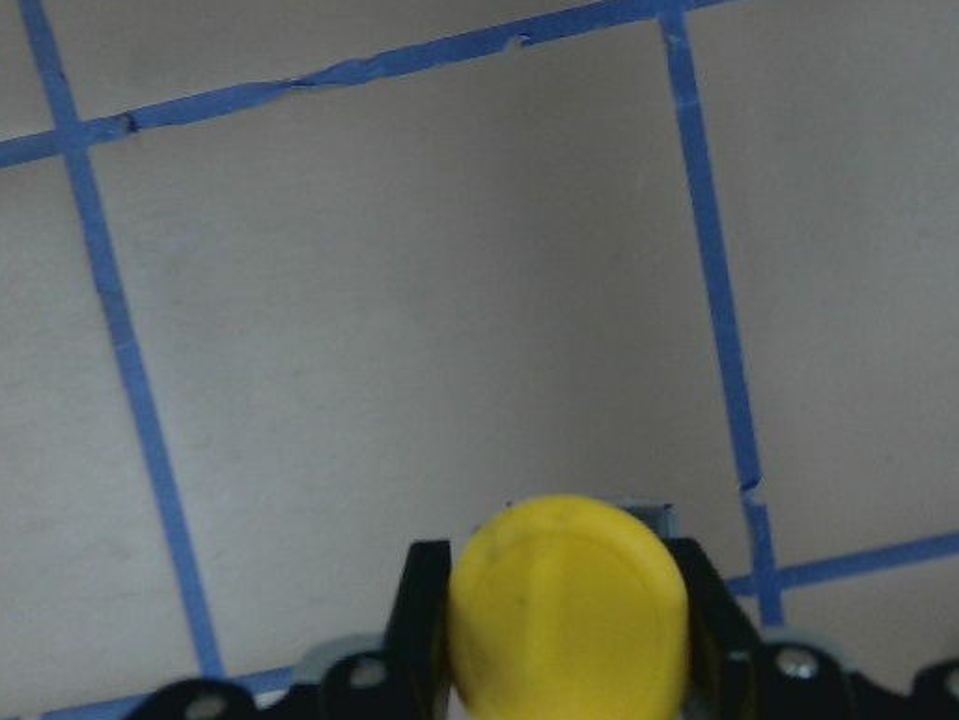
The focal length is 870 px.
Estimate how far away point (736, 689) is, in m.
0.12
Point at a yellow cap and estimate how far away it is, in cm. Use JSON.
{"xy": [566, 597], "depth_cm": 13.3}
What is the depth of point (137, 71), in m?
0.34
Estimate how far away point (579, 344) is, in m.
0.35
